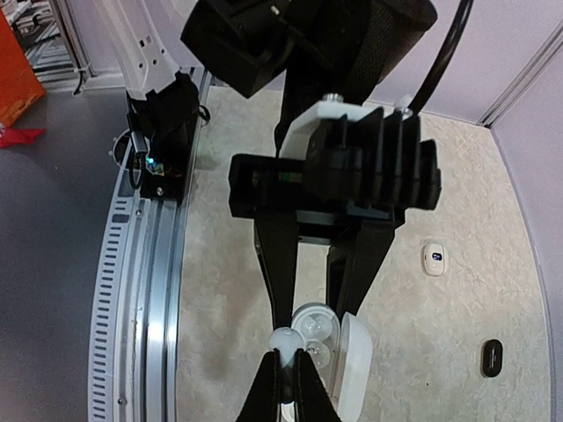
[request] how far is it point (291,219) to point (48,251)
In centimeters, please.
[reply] About 44.0 cm, straight-line.
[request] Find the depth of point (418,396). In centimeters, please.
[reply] Close to 35.7 cm.
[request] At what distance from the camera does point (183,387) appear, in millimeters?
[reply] Somewhere near 328 mm.
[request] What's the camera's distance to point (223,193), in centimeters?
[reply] Close to 45.7 cm.
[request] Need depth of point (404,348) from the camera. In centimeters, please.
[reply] Estimated at 38.9 cm.
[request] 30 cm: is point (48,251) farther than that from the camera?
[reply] Yep
